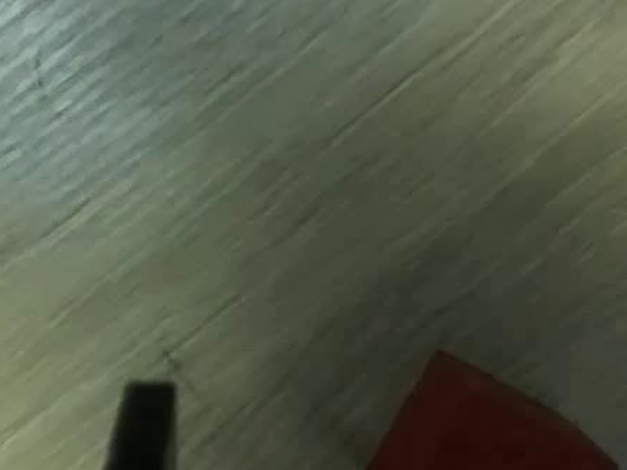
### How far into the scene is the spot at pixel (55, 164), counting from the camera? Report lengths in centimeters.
Around 25.3 cm

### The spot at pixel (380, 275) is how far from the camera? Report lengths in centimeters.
Around 26.2 cm

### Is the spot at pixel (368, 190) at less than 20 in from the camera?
Yes

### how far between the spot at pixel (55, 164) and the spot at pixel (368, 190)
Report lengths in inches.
Around 3.0 in

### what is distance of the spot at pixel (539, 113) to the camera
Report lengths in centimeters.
Around 26.2 cm

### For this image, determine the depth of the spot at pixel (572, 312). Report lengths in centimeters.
Around 26.7 cm

